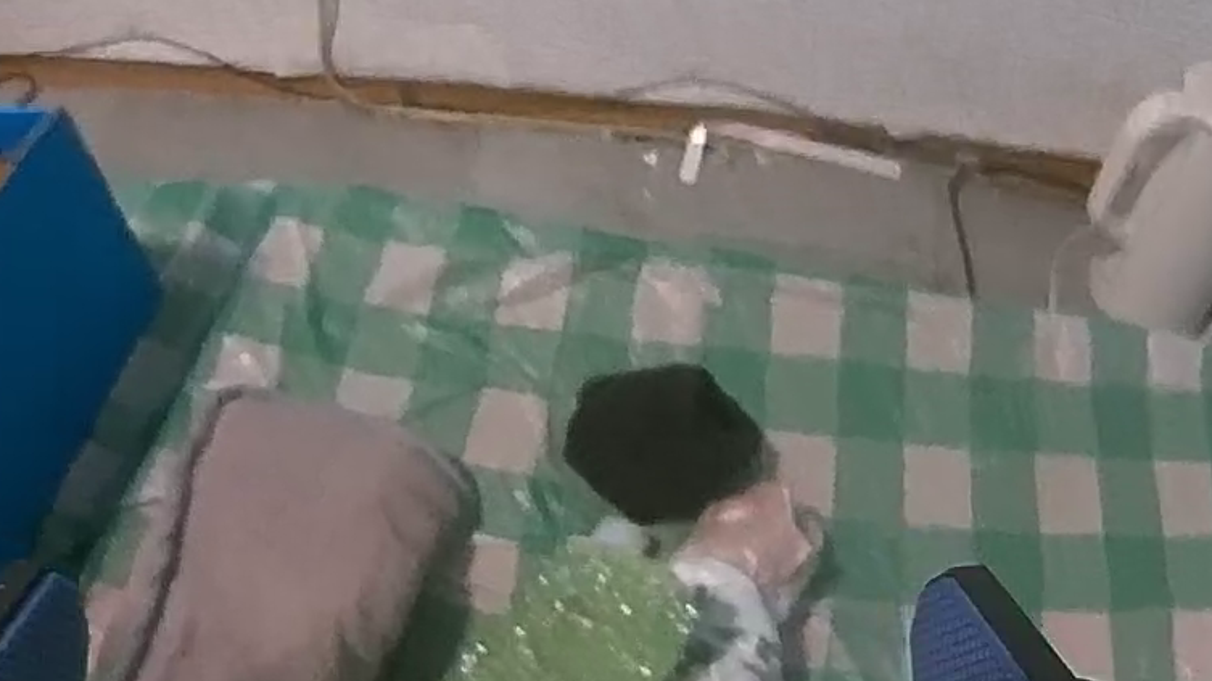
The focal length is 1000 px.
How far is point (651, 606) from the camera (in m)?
0.300
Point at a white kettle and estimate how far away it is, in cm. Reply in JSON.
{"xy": [1190, 173], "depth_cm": 68.8}
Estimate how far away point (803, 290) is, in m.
0.414
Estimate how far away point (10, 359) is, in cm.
33.6
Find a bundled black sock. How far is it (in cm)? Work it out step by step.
Pixel: (654, 441)
Endpoints: (597, 378), (718, 498)
Apparent size = √((718 - 597)² + (498 - 378)²) = 170 px
Actual size ≈ 6.3 cm
Depth = focal length · actual size / apparent size = 1000 · 6.3 / 170 = 37.1 cm
